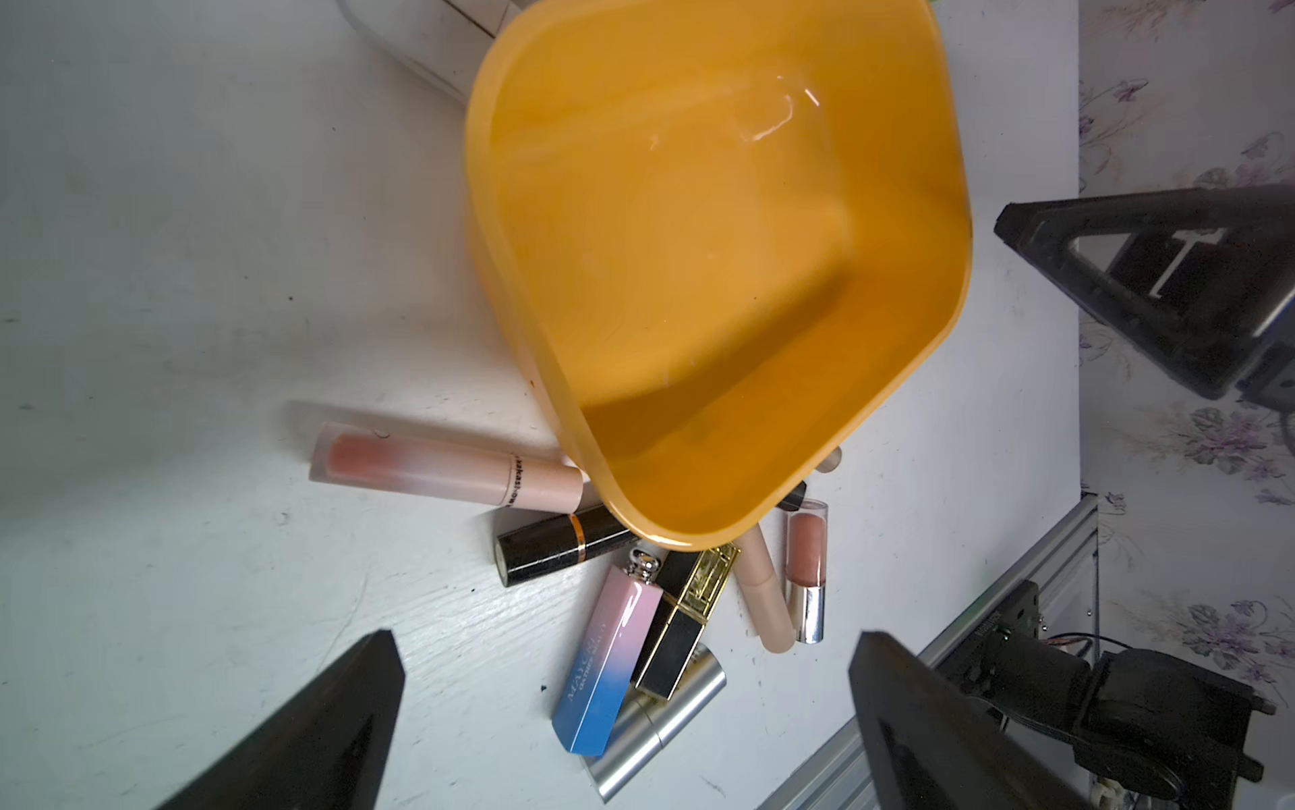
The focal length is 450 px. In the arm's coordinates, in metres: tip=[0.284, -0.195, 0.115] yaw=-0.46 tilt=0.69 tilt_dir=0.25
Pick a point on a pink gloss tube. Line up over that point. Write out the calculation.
Pink gloss tube: pixel (371, 460)
Going straight down, the gripper lands at: (511, 530)
Offset right in the picture ≈ -0.046 m
Offset up in the picture ≈ 0.030 m
Picture right, in the arm's axes = (cos(yaw), sin(yaw)) = (cos(-0.46), sin(-0.46)) = (0.896, -0.444)
Picture up, in the arm's axes = (-sin(yaw), cos(yaw)) = (0.444, 0.896)
Move = offset right × picture right + offset up × picture up = -0.046 × (0.896, -0.444) + 0.030 × (0.444, 0.896) = (-0.028, 0.047) m
Target = tip + move = (0.284, -0.195) + (-0.028, 0.047) = (0.256, -0.148) m
Distance to move = √((-0.028)² + 0.047²) = 0.055 m
Lined up to begin with (within 0.02 m)? 0.055 ≥ 0.02, so no
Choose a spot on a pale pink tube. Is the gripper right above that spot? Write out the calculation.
Pale pink tube: pixel (753, 569)
Going straight down, the gripper lands at: (511, 530)
Offset right in the picture ≈ 0.127 m
Offset up in the picture ≈ -0.040 m
Picture right, in the arm's axes = (cos(yaw), sin(yaw)) = (cos(-0.46), sin(-0.46)) = (0.896, -0.444)
Picture up, in the arm's axes = (-sin(yaw), cos(yaw)) = (0.444, 0.896)
Move = offset right × picture right + offset up × picture up = 0.127 × (0.896, -0.444) + (-0.040) × (0.444, 0.896) = (0.096, -0.092) m
Target = tip + move = (0.284, -0.195) + (0.096, -0.092) = (0.380, -0.287) m
Distance to move = √(0.096² + (-0.092)²) = 0.133 m
Lined up (within 0.02 m)? 0.133 ≥ 0.02, so no
